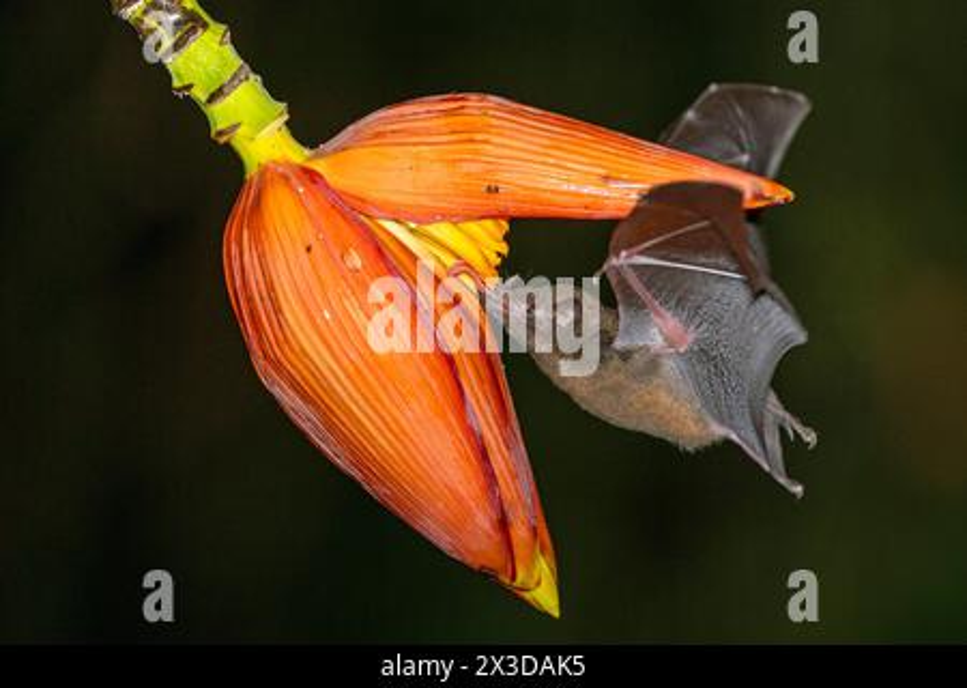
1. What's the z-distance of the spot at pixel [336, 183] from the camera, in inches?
20.8 in
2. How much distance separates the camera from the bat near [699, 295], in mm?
534 mm
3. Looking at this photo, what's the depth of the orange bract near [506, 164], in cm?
51.5 cm
